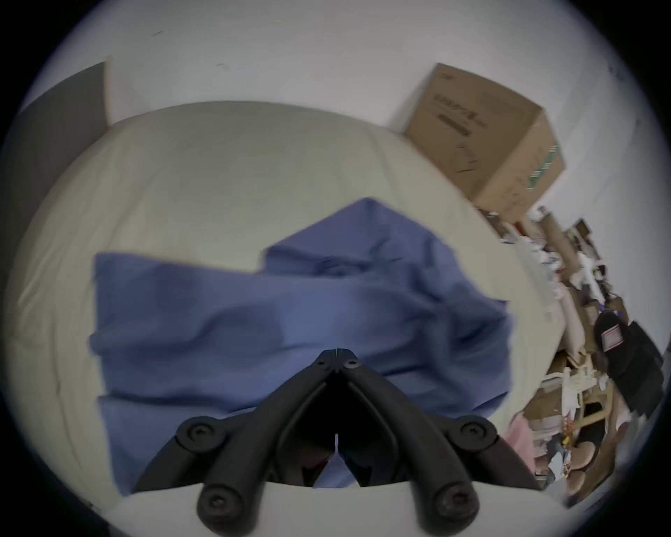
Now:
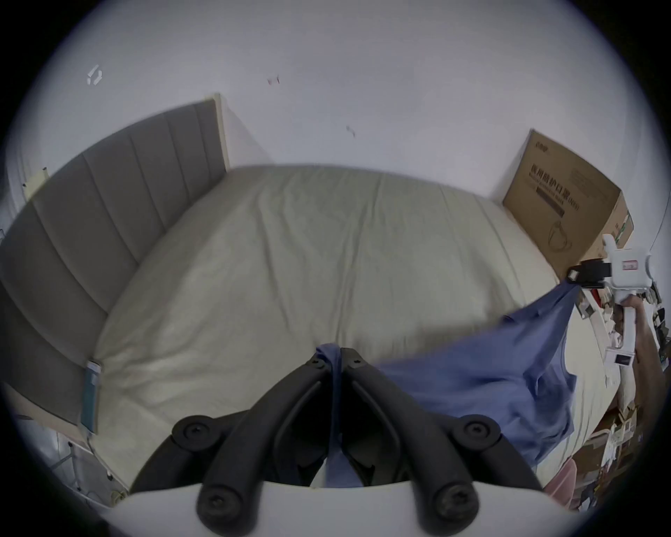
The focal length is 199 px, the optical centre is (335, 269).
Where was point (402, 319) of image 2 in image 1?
[186, 208]
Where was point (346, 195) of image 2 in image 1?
[199, 120]
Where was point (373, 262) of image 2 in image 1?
[185, 164]
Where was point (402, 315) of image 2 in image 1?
[188, 204]
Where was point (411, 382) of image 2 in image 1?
[165, 274]
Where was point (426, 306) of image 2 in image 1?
[224, 193]
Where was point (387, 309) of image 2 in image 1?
[173, 200]
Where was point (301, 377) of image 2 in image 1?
on the gripper
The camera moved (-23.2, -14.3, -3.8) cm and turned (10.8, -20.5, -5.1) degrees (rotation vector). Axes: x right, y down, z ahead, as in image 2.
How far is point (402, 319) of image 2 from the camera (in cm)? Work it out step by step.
Match in image 1: (186, 208)
Lens distortion: too large to triangulate
Estimated depth ≈ 33.6 cm
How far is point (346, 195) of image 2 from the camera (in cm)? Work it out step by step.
Match in image 1: (199, 120)
Lens distortion: too large to triangulate
Estimated depth ≈ 61.8 cm
